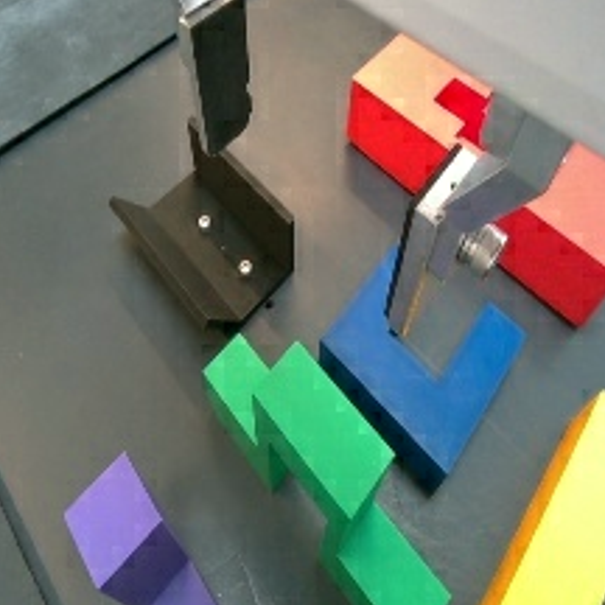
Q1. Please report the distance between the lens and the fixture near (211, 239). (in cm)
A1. 35.9 cm

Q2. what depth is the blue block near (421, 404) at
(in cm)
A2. 27.8 cm

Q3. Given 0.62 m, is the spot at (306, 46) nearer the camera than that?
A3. yes

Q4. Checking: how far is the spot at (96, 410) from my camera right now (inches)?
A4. 11.8 in

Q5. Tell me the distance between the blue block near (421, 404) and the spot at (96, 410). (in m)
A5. 0.221 m

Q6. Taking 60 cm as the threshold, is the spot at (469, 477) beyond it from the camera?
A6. no

